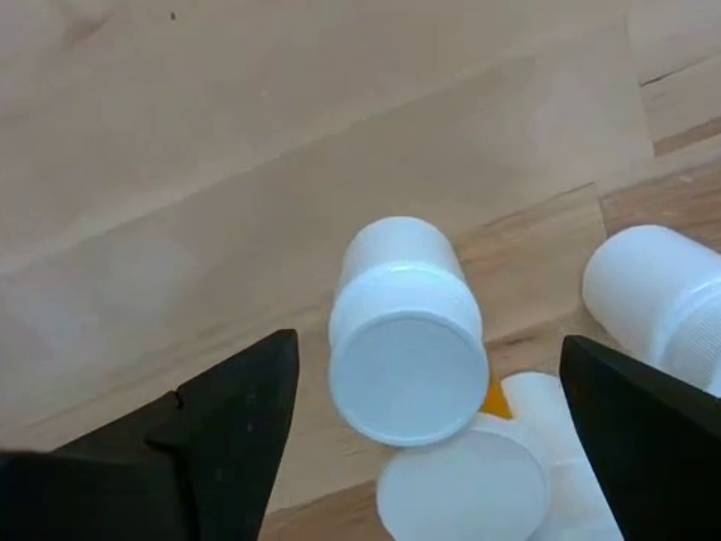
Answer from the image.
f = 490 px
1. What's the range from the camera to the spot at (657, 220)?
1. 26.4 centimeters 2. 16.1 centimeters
2
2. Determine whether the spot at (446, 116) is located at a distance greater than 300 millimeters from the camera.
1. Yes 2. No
2
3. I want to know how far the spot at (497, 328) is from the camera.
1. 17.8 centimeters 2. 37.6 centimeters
1
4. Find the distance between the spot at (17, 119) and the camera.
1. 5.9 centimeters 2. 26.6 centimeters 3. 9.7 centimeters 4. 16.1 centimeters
4
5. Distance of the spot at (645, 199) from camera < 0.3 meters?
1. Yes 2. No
1
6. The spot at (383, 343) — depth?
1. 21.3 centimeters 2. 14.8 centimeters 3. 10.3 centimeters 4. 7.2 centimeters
3
